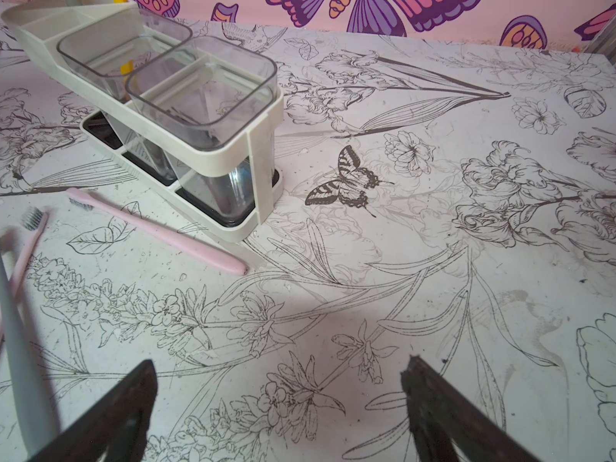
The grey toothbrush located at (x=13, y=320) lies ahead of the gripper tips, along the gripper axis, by 7.6 cm.
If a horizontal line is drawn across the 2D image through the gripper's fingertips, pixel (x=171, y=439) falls below it.
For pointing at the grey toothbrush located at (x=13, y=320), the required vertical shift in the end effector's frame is down.
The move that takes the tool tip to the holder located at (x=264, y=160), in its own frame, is 1.2 cm left, 4.5 cm up and 12.4 cm forward.
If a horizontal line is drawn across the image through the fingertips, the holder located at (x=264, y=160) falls above it.
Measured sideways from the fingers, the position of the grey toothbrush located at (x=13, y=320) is 19.4 cm left.
